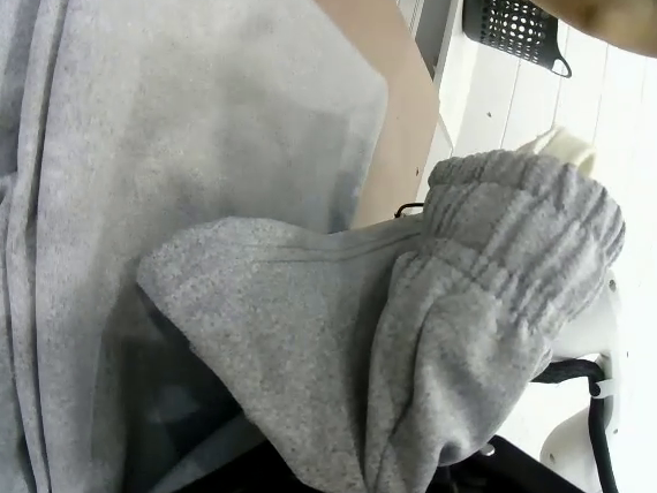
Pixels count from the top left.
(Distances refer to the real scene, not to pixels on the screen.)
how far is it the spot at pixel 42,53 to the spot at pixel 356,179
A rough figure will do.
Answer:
30 cm
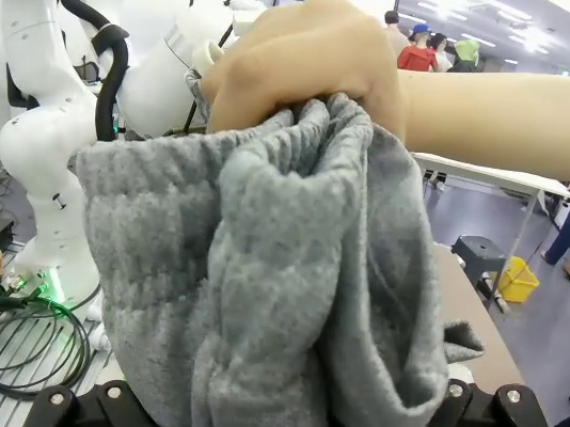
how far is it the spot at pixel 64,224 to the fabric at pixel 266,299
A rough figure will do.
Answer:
69 cm
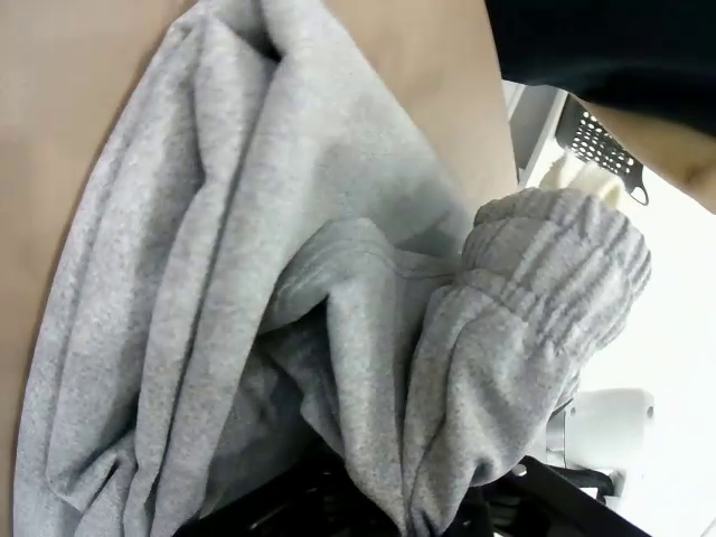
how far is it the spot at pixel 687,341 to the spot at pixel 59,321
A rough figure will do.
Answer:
182 cm
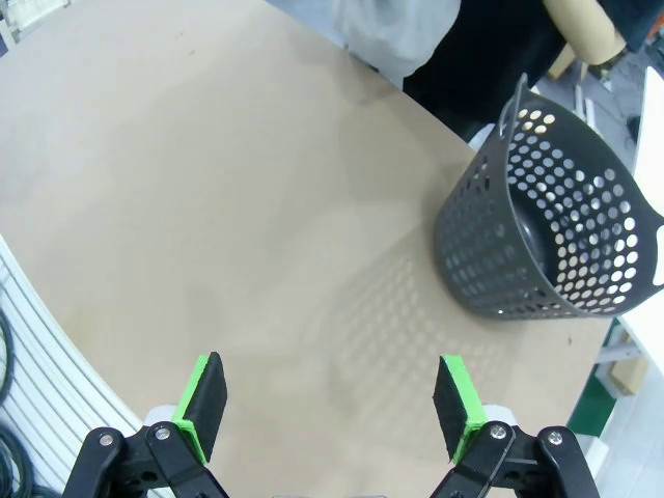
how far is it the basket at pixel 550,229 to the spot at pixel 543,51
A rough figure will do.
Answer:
28 cm
